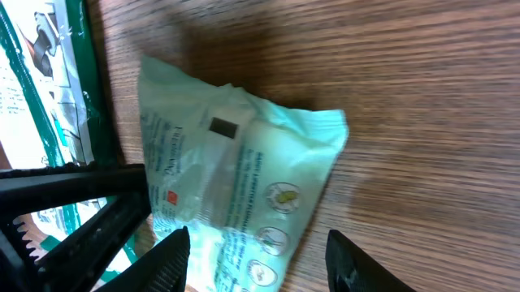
Question: If the end effector should aim straight at the pale green pouch, what in-plane move is needed?
Answer: 0.2 inches left and 1.3 inches up, then it's aligned.

Question: Tell me whether the jaws would still fall short of the pale green pouch once pushed 0.7 inches along their axis.
Answer: no

